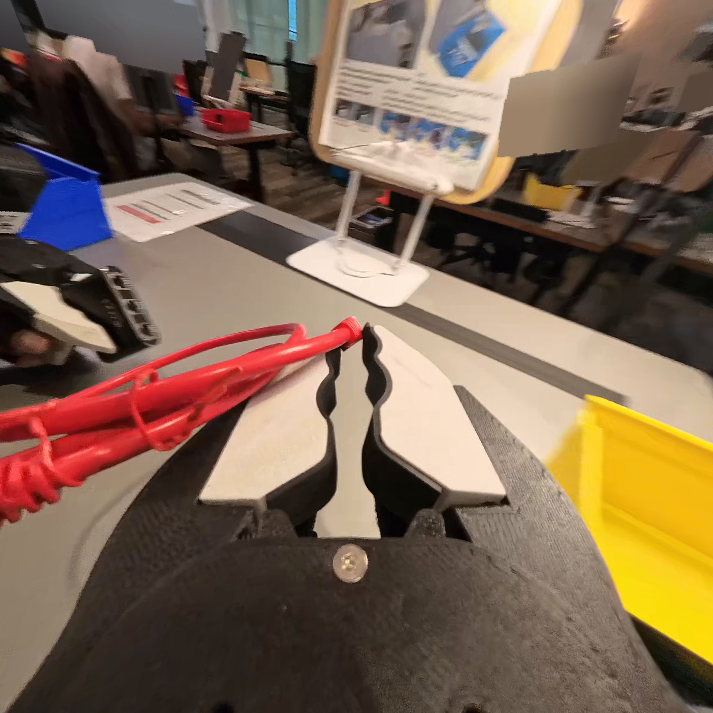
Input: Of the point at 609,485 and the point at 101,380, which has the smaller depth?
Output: The point at 609,485.
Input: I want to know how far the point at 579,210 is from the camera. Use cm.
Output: Roughly 157.8 centimeters.
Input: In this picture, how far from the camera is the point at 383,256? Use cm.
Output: Roughly 60.0 centimeters.
